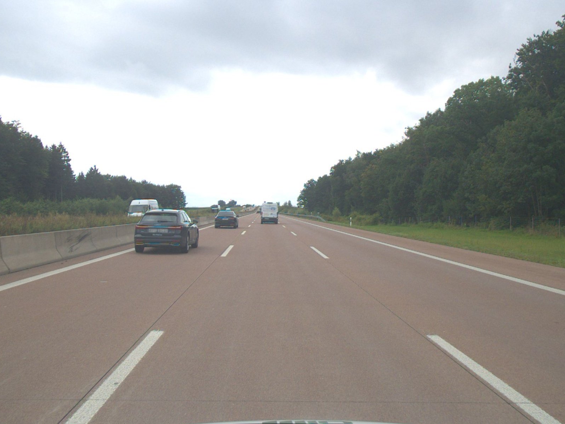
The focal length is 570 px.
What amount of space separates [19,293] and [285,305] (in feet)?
16.0

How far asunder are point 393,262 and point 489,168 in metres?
57.4

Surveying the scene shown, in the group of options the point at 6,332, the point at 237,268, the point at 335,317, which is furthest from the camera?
the point at 237,268

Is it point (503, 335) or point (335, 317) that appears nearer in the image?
point (503, 335)

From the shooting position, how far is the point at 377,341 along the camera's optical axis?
22.5 feet

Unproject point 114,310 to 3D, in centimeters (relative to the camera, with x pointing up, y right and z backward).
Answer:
(-143, -256, -868)

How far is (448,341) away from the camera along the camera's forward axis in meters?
6.90

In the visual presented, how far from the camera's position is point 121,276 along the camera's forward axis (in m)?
13.0

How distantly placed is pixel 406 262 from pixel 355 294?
7.58 meters

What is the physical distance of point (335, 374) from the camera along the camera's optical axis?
17.9 ft

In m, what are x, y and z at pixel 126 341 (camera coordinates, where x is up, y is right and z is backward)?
(-1.45, -1.83, -6.70)

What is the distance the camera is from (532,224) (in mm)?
63340

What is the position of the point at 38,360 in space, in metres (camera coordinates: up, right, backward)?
(-1.44, -2.47, -5.75)

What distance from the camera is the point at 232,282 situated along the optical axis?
12294 millimetres

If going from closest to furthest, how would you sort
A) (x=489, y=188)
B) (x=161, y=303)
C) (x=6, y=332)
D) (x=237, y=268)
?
(x=6, y=332), (x=161, y=303), (x=237, y=268), (x=489, y=188)

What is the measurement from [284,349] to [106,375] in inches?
77.3

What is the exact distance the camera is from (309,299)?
33.0ft

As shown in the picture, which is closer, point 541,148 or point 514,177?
point 541,148

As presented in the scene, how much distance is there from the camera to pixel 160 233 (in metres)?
17.1

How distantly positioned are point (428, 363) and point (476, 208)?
240 feet

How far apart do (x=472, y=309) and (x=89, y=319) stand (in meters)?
5.96

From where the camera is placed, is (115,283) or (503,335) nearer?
(503,335)

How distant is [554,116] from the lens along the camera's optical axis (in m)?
61.7
